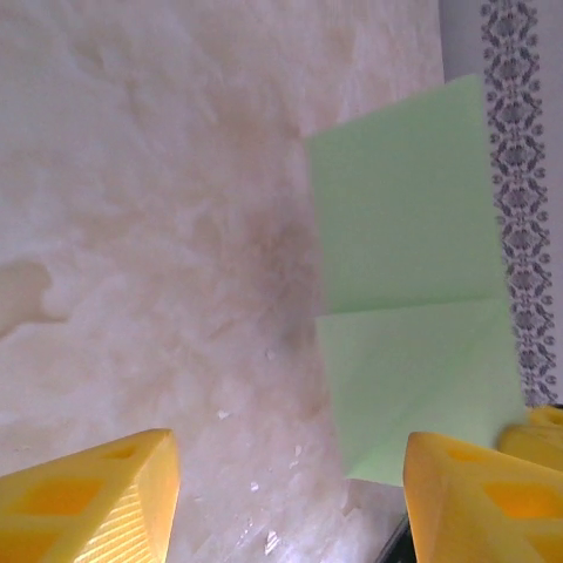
Estimate how much forward motion is left before the fingertips come level with the paper @ 416,339. I need it in inches. Answer: around 4.9 inches
Need the left-right offset of the paper @ 416,339 wrt the fingertips. I need it in inches. Answer: right 2.4 inches
